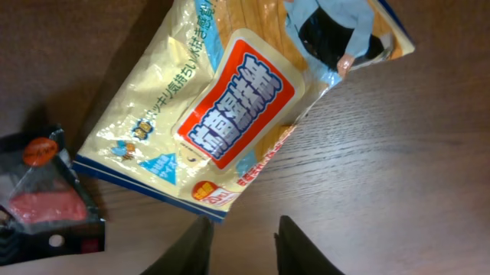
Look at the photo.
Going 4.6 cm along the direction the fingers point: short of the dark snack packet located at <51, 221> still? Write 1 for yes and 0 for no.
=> 1
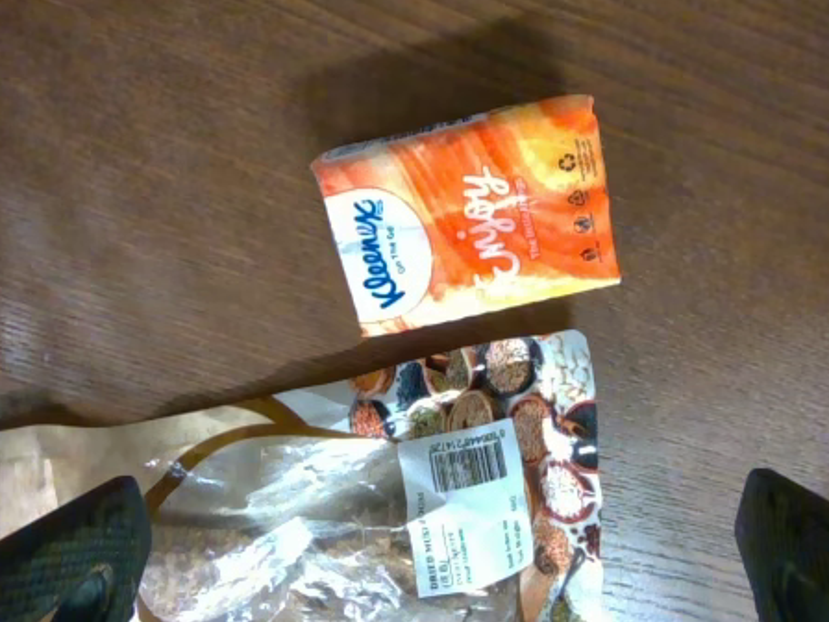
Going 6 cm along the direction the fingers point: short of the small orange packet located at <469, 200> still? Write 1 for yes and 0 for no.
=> 1
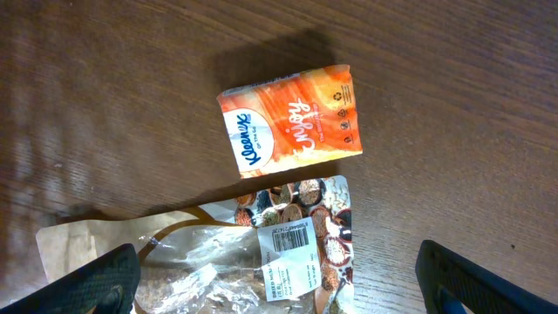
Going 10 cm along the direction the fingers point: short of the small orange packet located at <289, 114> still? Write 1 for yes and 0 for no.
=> 0
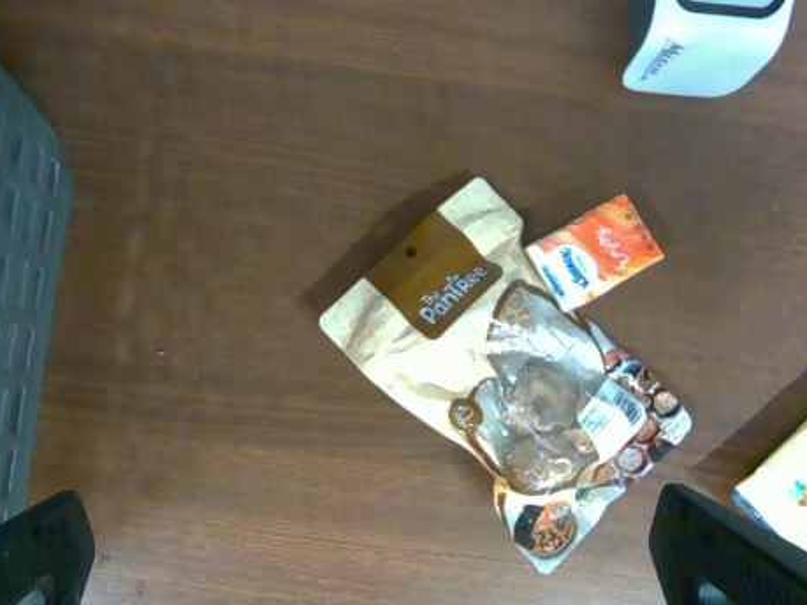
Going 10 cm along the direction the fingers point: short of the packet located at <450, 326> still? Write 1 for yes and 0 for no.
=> 1
